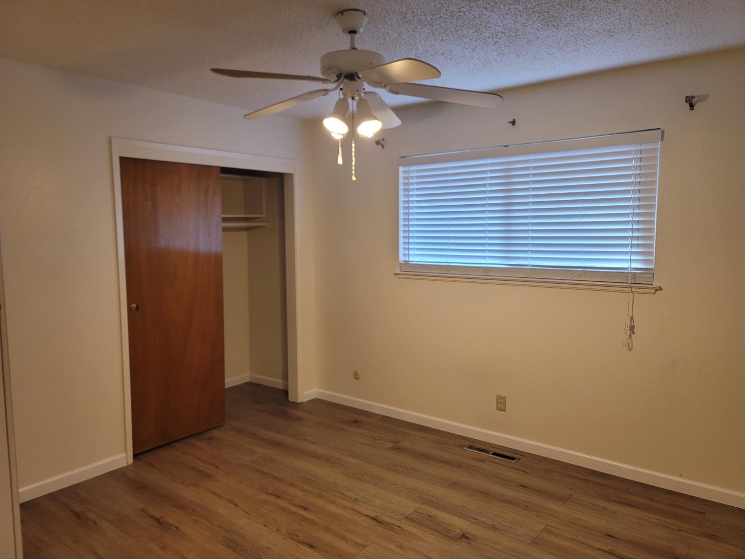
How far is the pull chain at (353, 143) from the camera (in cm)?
232.3
